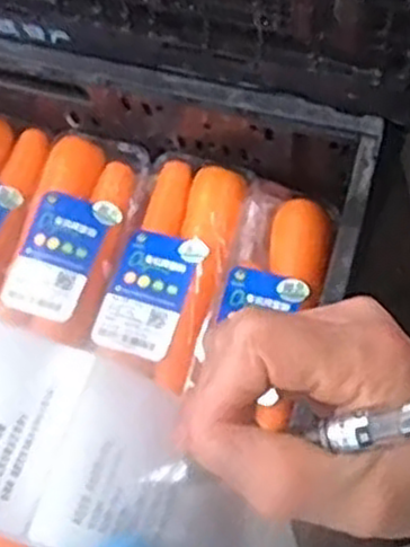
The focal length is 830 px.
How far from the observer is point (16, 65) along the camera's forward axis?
66.3cm

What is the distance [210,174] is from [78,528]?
44.3 centimetres

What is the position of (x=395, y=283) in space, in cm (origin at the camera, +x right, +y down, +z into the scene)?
(32.2, 1.7, 137.6)

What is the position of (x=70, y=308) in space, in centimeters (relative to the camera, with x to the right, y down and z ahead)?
(-10.4, 2.6, 67.4)

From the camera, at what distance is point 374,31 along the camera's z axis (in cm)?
51.0

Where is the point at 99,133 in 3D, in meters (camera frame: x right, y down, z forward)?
(-0.089, -0.121, 0.722)

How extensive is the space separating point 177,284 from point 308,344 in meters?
0.419

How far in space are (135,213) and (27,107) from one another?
0.446 feet

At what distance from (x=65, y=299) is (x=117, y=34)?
0.693ft

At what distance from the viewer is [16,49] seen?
64.6 centimetres

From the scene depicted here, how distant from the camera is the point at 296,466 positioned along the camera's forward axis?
244 mm

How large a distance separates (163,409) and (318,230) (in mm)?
387

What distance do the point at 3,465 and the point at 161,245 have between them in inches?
15.99

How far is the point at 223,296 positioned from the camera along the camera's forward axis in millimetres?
658

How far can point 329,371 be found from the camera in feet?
0.815

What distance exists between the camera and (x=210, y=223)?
681mm

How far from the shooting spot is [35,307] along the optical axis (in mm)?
674

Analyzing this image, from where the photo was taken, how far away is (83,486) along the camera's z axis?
28.5 cm
